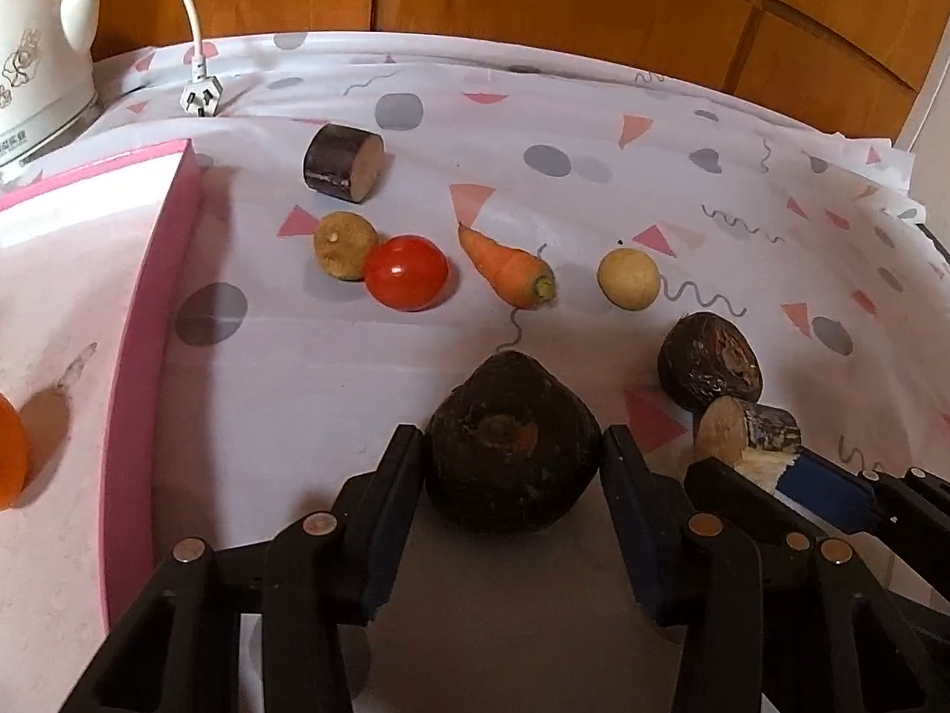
Is the red tomato more than 2 inches wide, edge to edge?
A) No
B) Yes
Answer:
A) No
What distance is there between the pale round fruit @ <630, 280> and the pink tray @ <150, 318>?
A) 2.3 inches
B) 1.3 inches
C) 7.2 inches
D) 4.1 inches
Answer:
C) 7.2 inches
please estimate depth for the small brownish round fruit @ <344, 247>
A) 3.7 inches
B) 2.1 inches
C) 6.3 inches
Answer:
C) 6.3 inches
will need to grip the pale round fruit @ <630, 280>, how wide is it
A) 0.3 inches
B) 0.6 inches
C) 1.1 inches
Answer:
C) 1.1 inches
how far away is the pink tray from the camera in this shot
A) 4.5 inches
B) 1.1 inches
C) 2.9 inches
D) 1.8 inches
Answer:
A) 4.5 inches
Distance, the small brownish round fruit @ <344, 247> to the small carrot @ <507, 269>?
A) 2.5 inches
B) 5.3 inches
C) 11.6 inches
Answer:
A) 2.5 inches
what is distance between the large dark round root @ <515, 452> and the red tomato @ <407, 273>
A) 3.2 inches
B) 6.3 inches
Answer:
A) 3.2 inches
For a two-finger grasp, how wide is the small carrot?
A) 1.6 inches
B) 0.7 inches
C) 7.7 inches
D) 3.5 inches
Answer:
B) 0.7 inches
